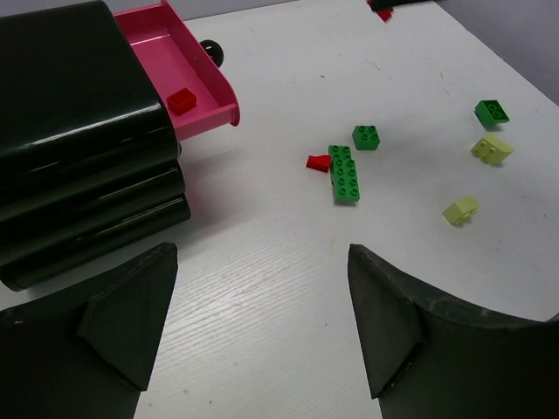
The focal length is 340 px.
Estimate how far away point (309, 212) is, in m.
0.46
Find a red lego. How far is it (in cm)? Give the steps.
Position in the image: (182, 99)
Edges: (176, 91), (187, 111)
Apparent span = √((187 - 176)² + (111 - 91)²) = 23 px
Real span ≈ 2.3 cm
Distance from the camera = focal length · real span / apparent span = 340 · 2.3 / 23 = 34.0 cm
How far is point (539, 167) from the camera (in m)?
0.55
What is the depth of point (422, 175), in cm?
51.0
